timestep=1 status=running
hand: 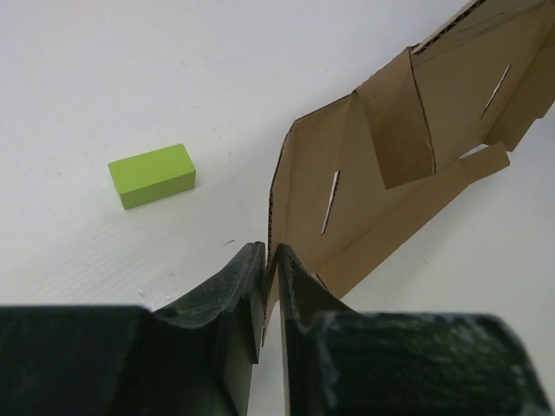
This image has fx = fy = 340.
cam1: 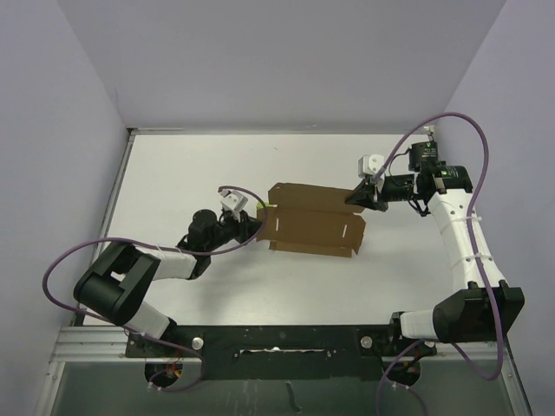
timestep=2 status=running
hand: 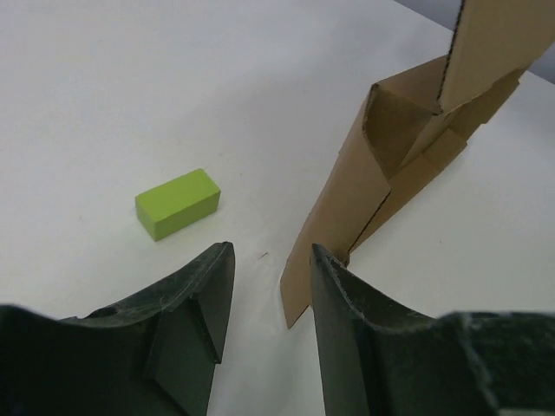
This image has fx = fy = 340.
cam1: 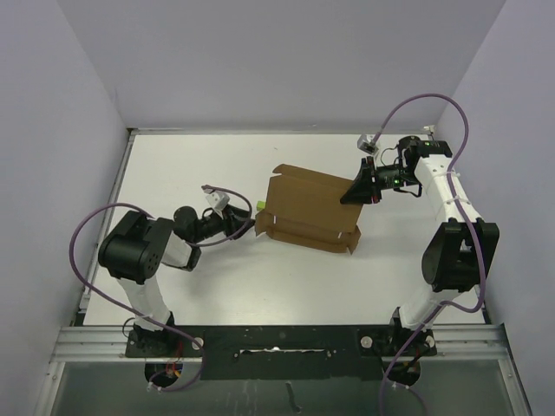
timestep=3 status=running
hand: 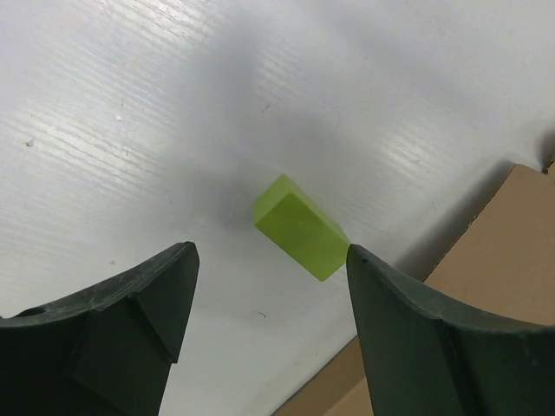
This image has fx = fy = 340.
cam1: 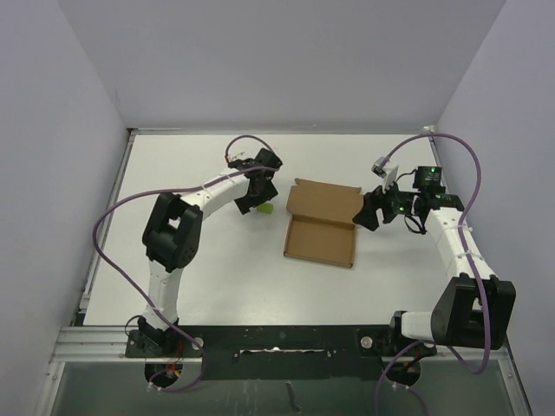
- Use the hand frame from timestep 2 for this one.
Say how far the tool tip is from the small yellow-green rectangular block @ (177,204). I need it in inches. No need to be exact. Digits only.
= 4
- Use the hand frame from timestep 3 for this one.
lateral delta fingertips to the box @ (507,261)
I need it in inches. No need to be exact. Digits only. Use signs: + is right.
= +5
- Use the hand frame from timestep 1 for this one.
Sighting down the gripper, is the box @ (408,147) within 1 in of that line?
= no
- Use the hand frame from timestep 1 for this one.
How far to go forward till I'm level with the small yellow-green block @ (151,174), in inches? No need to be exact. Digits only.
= 3
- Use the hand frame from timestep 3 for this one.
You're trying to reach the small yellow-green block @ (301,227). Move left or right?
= right
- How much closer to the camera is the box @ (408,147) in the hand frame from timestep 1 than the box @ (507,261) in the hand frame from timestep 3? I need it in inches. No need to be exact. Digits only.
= 2
